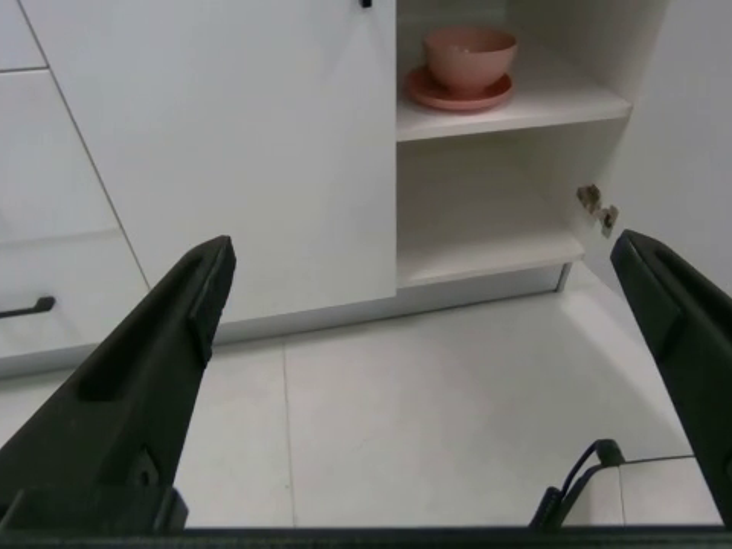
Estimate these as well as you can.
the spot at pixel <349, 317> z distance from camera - 940 mm
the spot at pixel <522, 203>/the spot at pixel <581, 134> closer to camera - The spot at pixel <581, 134>
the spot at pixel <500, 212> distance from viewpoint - 980 mm
